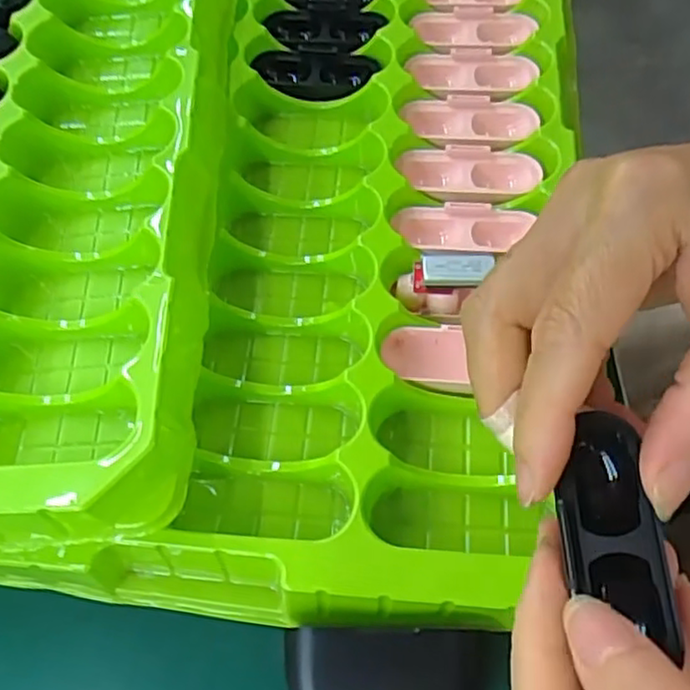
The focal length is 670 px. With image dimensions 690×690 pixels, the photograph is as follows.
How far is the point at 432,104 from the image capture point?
321 millimetres

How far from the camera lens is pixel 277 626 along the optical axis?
0.229 meters

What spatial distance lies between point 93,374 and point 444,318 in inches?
5.49

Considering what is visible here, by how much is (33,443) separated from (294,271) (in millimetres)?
125

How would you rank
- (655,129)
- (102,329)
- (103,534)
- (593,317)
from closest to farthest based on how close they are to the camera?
(593,317) < (103,534) < (102,329) < (655,129)

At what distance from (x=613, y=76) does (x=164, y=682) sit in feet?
4.873

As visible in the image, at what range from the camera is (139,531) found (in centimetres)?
21.9

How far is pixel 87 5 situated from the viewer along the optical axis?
13.06 inches

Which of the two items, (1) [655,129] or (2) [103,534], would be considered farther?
(1) [655,129]

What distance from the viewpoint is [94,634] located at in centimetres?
23.4

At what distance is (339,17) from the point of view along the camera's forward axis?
351 mm

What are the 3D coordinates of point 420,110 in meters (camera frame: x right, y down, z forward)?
(0.036, -0.113, 0.320)

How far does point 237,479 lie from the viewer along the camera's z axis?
25.0 cm

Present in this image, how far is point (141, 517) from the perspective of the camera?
219 mm

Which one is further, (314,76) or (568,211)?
(314,76)

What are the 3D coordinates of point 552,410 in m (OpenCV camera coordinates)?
(0.049, 0.016, 0.159)

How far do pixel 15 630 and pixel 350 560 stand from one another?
0.124 m

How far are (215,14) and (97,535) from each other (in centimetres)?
24.8

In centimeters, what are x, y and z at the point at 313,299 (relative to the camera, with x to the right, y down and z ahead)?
(-1.4, -2.0, 29.1)

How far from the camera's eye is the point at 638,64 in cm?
142.1

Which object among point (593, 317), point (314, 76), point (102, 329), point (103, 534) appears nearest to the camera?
point (593, 317)

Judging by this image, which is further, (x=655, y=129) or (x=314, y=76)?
(x=655, y=129)

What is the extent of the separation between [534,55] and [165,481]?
263 mm
